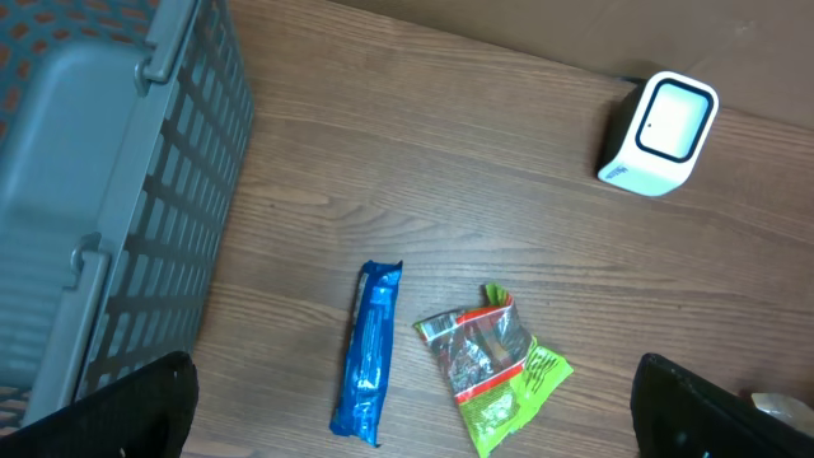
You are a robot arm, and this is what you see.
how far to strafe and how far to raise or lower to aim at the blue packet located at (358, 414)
left 2.0in; down 10.9in
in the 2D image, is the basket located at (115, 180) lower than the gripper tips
no
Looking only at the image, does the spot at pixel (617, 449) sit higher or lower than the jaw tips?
lower
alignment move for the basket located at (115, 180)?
left 5.8in; up 0.2in
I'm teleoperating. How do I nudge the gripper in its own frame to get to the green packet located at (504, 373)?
right 4.0in; down 10.0in; forward 10.0in
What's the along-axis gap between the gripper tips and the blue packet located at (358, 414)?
8.7in
